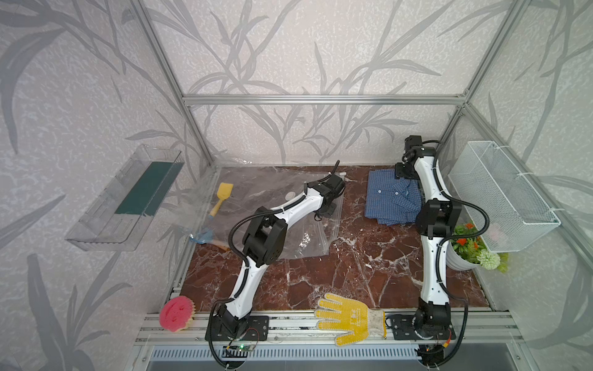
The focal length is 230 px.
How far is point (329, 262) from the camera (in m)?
0.898
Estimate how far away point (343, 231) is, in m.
0.984
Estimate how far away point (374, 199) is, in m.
1.048
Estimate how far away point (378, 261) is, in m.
0.898
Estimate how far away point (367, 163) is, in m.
1.271
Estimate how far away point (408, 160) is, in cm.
81.9
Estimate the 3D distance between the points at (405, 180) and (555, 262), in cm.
54.5
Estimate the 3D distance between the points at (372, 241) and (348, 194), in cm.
25.6
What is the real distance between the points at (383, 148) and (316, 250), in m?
0.672
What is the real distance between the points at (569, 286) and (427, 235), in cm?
36.7
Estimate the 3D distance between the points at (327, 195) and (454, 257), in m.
0.520
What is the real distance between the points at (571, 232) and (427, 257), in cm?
33.8
